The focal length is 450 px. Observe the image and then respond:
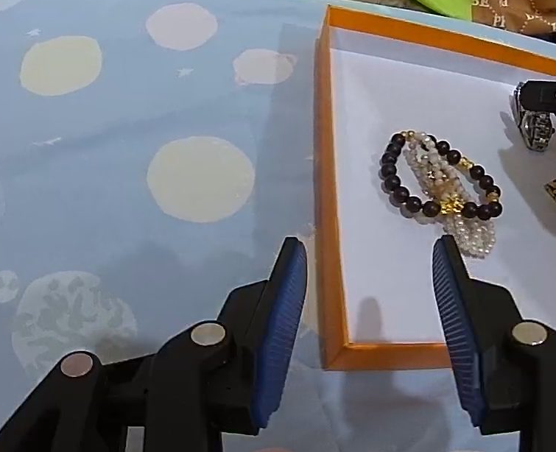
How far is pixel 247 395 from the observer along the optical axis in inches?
3.01

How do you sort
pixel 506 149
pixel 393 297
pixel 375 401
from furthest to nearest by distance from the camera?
pixel 506 149 → pixel 393 297 → pixel 375 401

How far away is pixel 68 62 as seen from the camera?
23.3 cm

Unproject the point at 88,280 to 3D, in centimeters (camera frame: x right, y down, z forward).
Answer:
(-7.6, 2.4, 17.2)

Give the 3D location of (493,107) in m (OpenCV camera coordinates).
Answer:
(0.140, -0.075, 0.266)

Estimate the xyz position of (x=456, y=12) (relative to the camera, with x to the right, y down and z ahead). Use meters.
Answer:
(0.153, -0.184, 0.338)

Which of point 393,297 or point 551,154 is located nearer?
point 393,297

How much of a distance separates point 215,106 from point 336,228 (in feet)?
0.343

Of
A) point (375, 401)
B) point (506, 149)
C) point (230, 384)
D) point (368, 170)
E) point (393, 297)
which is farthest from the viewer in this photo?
point (506, 149)

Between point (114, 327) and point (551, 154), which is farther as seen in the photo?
point (551, 154)

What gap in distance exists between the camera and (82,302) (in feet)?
0.547

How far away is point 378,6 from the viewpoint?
32.1 cm

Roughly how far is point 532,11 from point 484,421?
1.431 ft

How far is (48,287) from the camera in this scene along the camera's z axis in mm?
167

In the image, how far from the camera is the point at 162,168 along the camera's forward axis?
20.5 cm

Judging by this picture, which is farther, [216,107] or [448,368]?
[216,107]

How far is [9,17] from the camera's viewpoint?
0.812ft

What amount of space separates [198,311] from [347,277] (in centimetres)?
6.3

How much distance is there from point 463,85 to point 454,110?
0.031 meters

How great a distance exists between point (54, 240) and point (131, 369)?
115 mm

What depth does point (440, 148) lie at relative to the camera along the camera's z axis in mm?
229

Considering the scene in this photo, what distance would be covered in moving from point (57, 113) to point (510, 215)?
244 millimetres

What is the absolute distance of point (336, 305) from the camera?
0.511 ft
